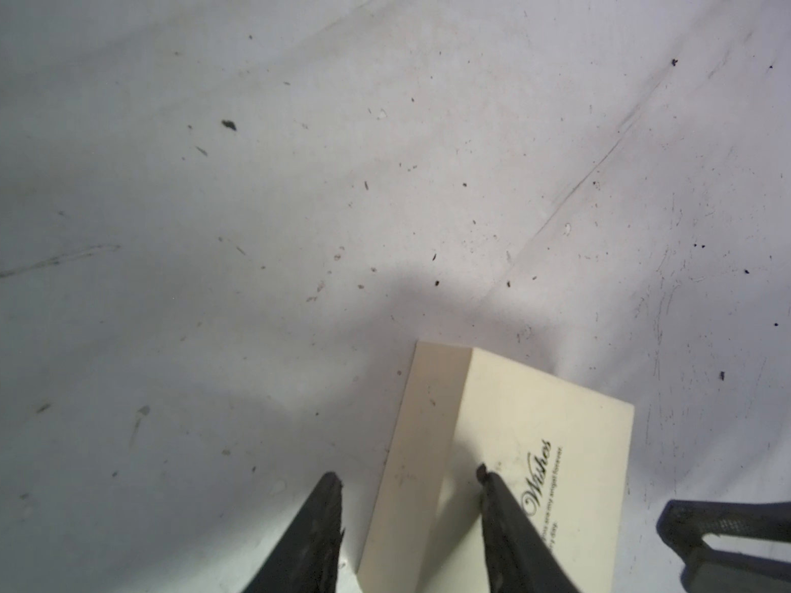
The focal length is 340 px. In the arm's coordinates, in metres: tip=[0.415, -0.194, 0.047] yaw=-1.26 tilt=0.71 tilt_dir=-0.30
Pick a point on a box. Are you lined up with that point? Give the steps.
Box: pixel (488, 410)
Where the gripper would land if lowered vertically: (412, 489)
Gap right in the image ≈ 0.020 m
Gap up in the image ≈ 0.021 m
Image right, in the arm's axes = (cos(yaw), sin(yaw)) = (cos(-1.26), sin(-1.26)) = (0.306, -0.952)
Image up, in the arm's axes = (-sin(yaw), cos(yaw)) = (0.952, 0.306)
Move = gap right × image right + gap up × image up = 0.020 × (0.306, -0.952) + 0.021 × (0.952, 0.306) = (0.026, -0.013) m
Target = tip + move = (0.415, -0.194) + (0.026, -0.013) = (0.441, -0.207) m
Distance to move = √(0.026² + (-0.013)²) = 0.029 m
Lined up (within 0.02 m)? 0.029 ≥ 0.02, so no
